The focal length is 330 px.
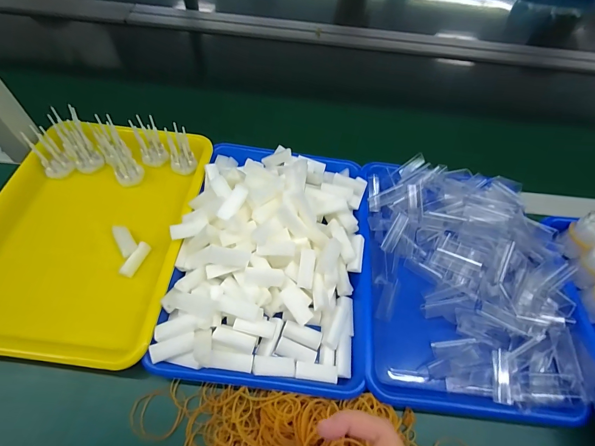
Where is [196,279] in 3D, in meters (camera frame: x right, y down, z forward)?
(-0.119, 0.066, 0.383)

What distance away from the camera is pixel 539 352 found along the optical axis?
381mm

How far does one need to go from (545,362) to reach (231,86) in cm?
149.8

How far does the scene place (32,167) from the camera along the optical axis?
45.1 centimetres

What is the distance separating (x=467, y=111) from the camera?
1.594 m

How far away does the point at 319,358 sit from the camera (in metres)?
0.376

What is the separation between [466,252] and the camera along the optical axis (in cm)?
42.5

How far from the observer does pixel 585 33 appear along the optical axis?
1519 millimetres

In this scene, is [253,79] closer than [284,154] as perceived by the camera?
No

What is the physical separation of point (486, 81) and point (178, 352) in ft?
6.766

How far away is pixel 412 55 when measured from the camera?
1.897 metres

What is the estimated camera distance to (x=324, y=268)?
38.1cm

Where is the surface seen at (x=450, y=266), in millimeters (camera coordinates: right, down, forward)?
(201, 57, 435)

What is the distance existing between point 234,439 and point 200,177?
324 millimetres

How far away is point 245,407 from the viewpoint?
335 millimetres

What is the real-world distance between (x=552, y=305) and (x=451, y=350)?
0.135m

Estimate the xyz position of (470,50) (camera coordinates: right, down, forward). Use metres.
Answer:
(0.905, -0.904, 1.715)

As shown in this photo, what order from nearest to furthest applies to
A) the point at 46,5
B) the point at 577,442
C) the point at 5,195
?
the point at 577,442 < the point at 5,195 < the point at 46,5

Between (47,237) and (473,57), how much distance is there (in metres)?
2.087

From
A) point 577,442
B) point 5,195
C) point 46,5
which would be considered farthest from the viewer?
point 46,5

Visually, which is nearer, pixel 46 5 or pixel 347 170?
pixel 347 170

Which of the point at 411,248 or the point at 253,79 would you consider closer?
the point at 411,248

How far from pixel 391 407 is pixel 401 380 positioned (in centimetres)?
3.7
